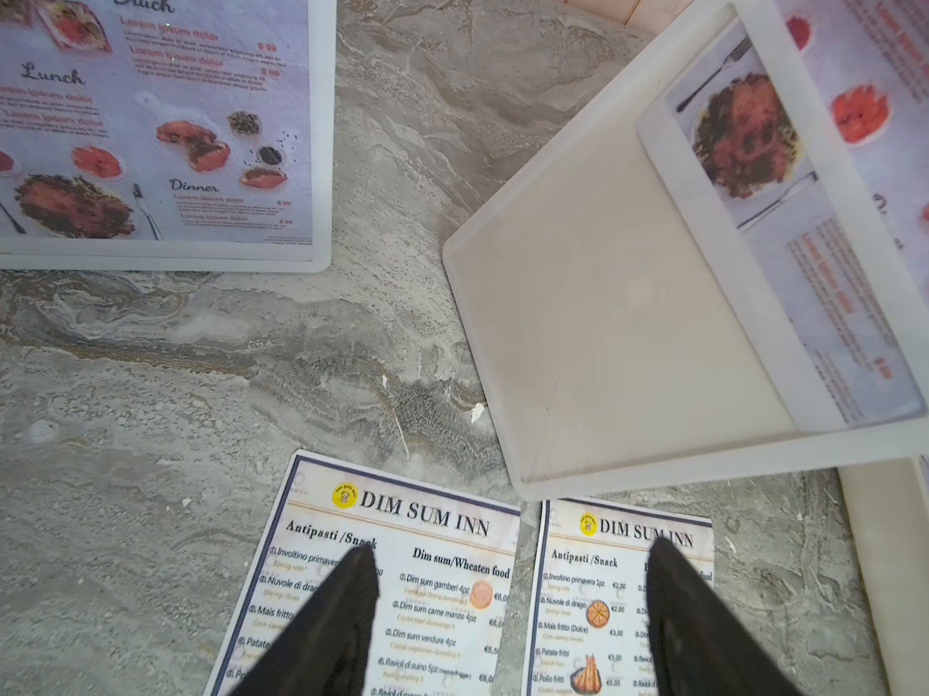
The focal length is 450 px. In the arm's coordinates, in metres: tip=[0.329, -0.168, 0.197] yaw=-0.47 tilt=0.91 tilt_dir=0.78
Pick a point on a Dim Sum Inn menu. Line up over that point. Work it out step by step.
Dim Sum Inn menu: pixel (439, 536)
Spot straight below the gripper: (389, 519)
Error right in the image ≈ 0.028 m
Error up in the image ≈ -0.009 m
Image right, in the arm's axes = (cos(yaw), sin(yaw)) = (cos(-0.47), sin(-0.47)) = (0.892, -0.453)
Image up, in the arm's axes = (-sin(yaw), cos(yaw)) = (0.453, 0.892)
Move = error right * image right + error up * image up = 0.028 * (0.892, -0.453) + (-0.009) * (0.453, 0.892) = (0.021, -0.021) m
Goal = tip + move = (0.329, -0.168) + (0.021, -0.021) = (0.350, -0.189) m
Length of the move = sqrt(0.021^2 + (-0.021)^2) = 0.030 m
Lined up before the move (within 0.02 m)? 0.030 >= 0.02, so no
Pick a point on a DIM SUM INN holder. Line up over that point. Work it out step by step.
DIM SUM INN holder: pixel (635, 394)
Spot straight below the gripper: (389, 519)
Error right in the image ≈ 0.092 m
Error up in the image ≈ 0.052 m
Image right, in the arm's axes = (cos(yaw), sin(yaw)) = (cos(-0.47), sin(-0.47)) = (0.892, -0.453)
Image up, in the arm's axes = (-sin(yaw), cos(yaw)) = (0.453, 0.892)
Move = error right * image right + error up * image up = 0.092 * (0.892, -0.453) + 0.052 * (0.453, 0.892) = (0.106, 0.005) m
Goal = tip + move = (0.329, -0.168) + (0.106, 0.005) = (0.435, -0.163) m
Length of the move = sqrt(0.106^2 + 0.005^2) = 0.106 m
Lined up before the move (within 0.02 m)? 0.106 >= 0.02, so no
